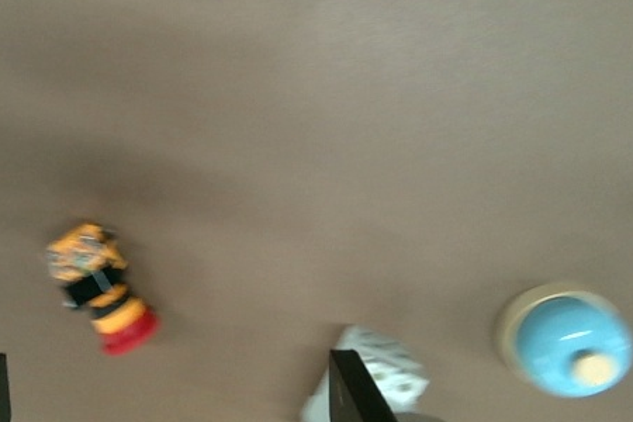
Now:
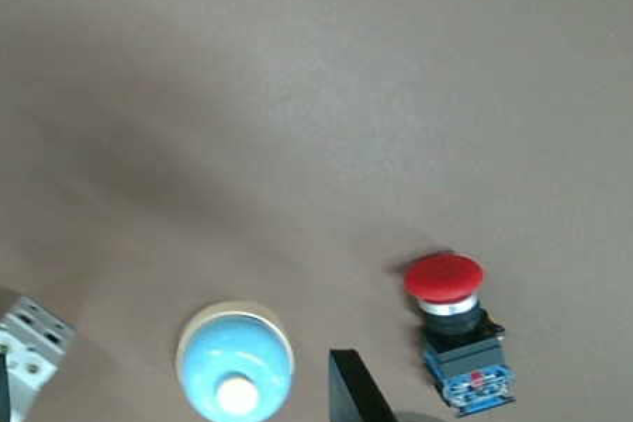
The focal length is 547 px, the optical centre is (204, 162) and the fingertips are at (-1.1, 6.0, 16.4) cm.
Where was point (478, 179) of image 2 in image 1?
out of view
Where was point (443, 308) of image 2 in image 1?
out of view
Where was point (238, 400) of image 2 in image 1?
[596, 372]
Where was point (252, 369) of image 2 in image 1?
[594, 343]
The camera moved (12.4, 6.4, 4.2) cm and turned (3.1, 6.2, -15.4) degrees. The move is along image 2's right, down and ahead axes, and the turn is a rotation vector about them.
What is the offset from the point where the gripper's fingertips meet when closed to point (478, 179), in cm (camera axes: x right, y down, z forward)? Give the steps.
In image 1: out of view, so can't triangulate
Depth ≈ 28.9 cm
Right of the camera ≈ 14.7 cm
Down from the camera ≈ 0.9 cm
From the fingertips = (right, down, depth) - fingertips = (14.7, 0.9, 28.9) - (-1.1, 6.0, 16.4) = (15.8, -5.1, 12.5) cm
Between the fingers? no
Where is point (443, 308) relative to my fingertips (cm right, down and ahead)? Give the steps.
In image 1: out of view, so can't triangulate
Depth ≈ 27.1 cm
Right of the camera ≈ 12.0 cm
Down from the camera ≈ 7.3 cm
From the fingertips = (right, down, depth) - fingertips = (12.0, 7.3, 27.1) - (-1.1, 6.0, 16.4) = (13.1, 1.3, 10.7) cm
Between the fingers? no
